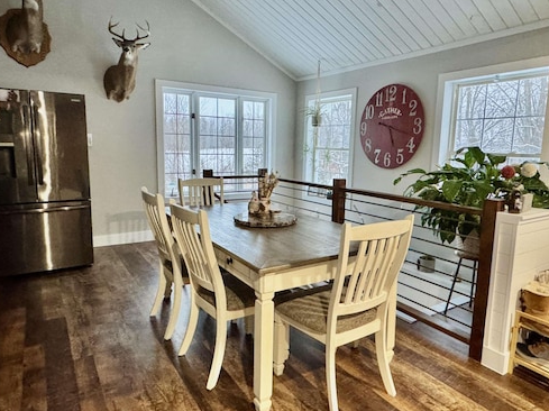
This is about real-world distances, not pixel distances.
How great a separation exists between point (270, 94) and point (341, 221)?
3159mm

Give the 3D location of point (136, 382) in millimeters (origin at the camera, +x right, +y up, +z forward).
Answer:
(-783, -1004, 2224)

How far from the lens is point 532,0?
303 cm

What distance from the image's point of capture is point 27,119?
3698 millimetres

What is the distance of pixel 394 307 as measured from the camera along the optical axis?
93.5 inches

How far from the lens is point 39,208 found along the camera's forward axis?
3868 millimetres

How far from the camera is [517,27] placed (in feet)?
11.0

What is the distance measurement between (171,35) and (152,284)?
10.7ft

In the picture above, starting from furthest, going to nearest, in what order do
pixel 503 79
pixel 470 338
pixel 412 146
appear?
pixel 412 146, pixel 503 79, pixel 470 338

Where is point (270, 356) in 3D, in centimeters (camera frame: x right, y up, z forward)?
(-2, -76, 193)

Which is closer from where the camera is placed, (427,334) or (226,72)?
(427,334)

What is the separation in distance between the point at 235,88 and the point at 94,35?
1886 millimetres

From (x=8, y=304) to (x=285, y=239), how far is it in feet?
8.30

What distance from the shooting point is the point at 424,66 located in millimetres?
4201

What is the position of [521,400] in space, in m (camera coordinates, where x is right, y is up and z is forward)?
(1.34, -1.06, 2.03)

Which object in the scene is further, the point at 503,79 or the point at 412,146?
the point at 412,146

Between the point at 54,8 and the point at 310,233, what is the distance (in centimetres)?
404

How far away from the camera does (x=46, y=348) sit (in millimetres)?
2571

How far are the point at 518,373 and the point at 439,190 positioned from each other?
1.42 metres

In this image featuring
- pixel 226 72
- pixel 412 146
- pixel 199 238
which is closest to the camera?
pixel 199 238

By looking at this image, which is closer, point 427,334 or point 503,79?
point 427,334

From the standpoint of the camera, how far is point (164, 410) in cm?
199

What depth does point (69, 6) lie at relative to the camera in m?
4.38
